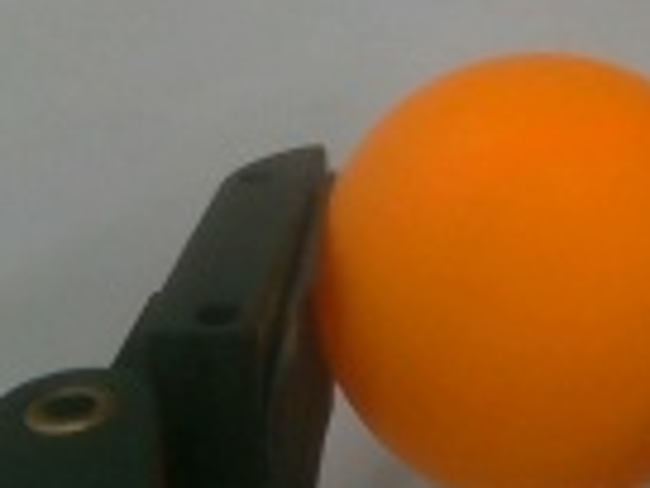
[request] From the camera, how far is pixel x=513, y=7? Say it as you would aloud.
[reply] nineteen centimetres
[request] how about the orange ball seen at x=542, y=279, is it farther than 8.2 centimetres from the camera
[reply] nope
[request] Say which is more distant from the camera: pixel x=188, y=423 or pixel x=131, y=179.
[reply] pixel x=131, y=179
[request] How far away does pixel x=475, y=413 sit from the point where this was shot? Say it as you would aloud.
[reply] seven centimetres
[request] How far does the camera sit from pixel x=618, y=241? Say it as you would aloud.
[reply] seven centimetres
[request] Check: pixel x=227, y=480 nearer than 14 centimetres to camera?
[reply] yep
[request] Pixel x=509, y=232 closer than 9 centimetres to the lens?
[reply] yep
